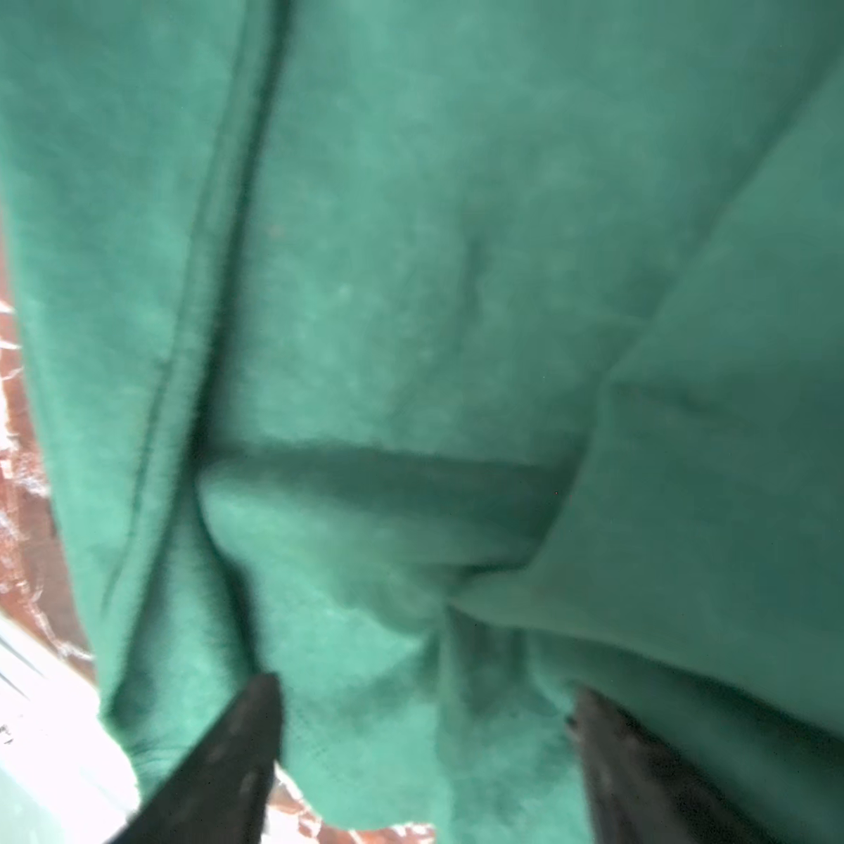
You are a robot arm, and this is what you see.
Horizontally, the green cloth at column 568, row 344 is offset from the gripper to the right.
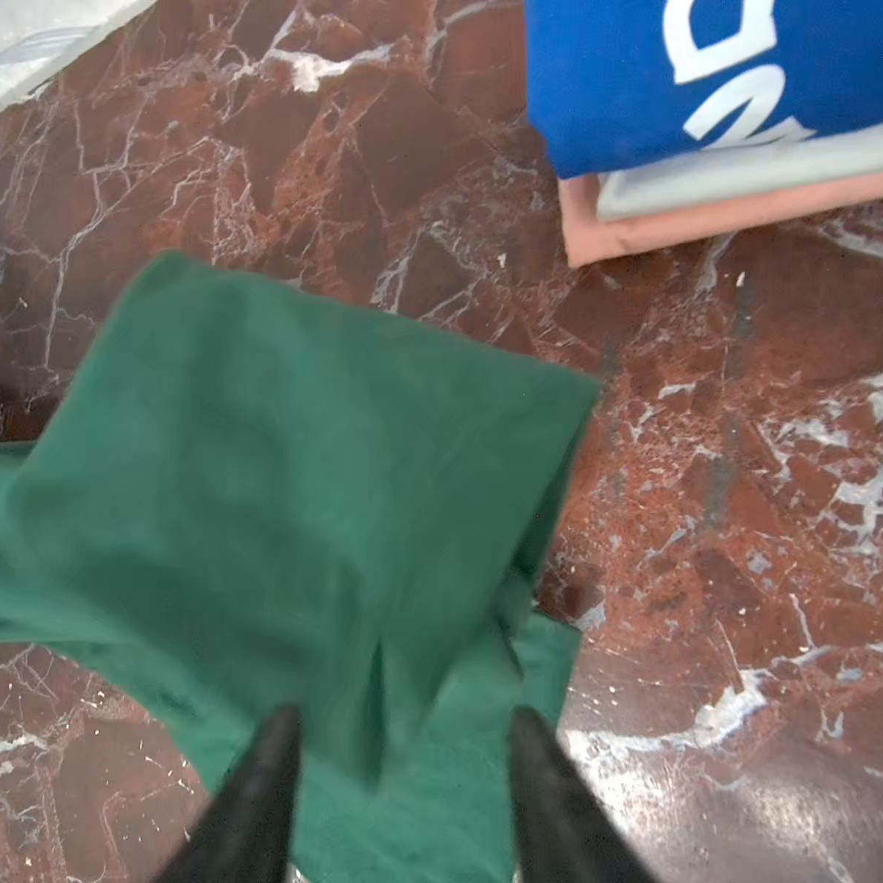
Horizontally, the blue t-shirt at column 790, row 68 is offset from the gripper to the right.
